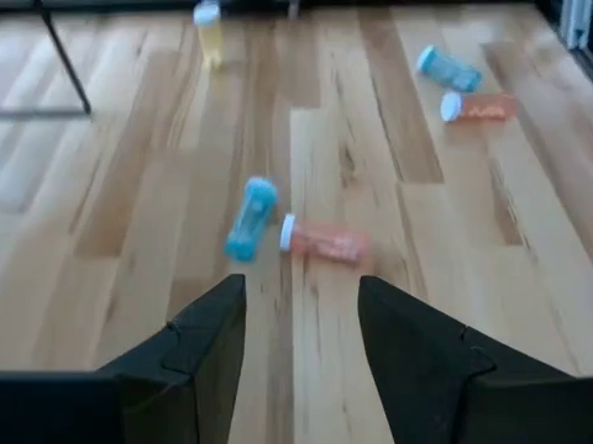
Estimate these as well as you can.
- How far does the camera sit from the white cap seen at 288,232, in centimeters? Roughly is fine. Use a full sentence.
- The camera sees the white cap seen at 288,232 at a depth of 29 cm.
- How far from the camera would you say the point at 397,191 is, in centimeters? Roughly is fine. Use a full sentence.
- Relative to the camera, the point at 397,191 sits at a depth of 34 cm.
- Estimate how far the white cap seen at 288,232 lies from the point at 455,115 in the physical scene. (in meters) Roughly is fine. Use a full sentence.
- distance from the point at 455,115 to the white cap seen at 288,232 is roughly 0.21 m
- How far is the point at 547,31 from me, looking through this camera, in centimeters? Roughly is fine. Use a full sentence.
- The distance from the camera to the point at 547,31 is 49 cm.
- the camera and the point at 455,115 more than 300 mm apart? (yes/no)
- Yes
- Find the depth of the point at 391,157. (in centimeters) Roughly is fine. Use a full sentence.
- From the lens, the point at 391,157 is about 37 cm away.
